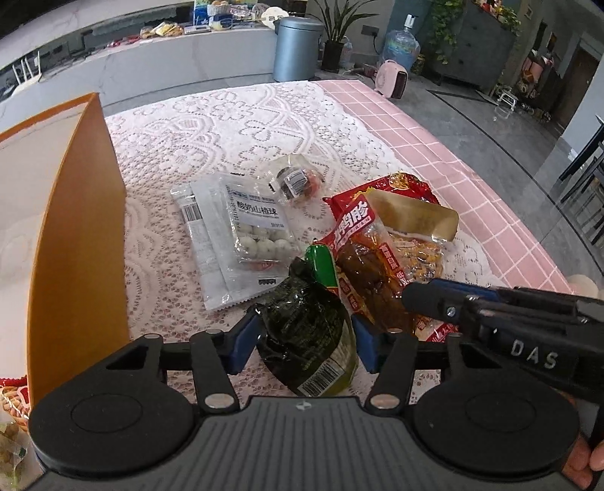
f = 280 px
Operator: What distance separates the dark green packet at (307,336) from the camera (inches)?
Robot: 6.8 in
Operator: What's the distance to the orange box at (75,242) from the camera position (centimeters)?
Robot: 11.8 cm
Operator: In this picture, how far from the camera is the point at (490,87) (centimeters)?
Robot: 237.8 cm
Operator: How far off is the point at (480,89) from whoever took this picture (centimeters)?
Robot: 236.5 cm
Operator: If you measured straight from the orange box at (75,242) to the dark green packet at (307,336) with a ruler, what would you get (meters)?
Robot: 0.150 m
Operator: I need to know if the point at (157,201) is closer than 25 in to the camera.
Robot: yes
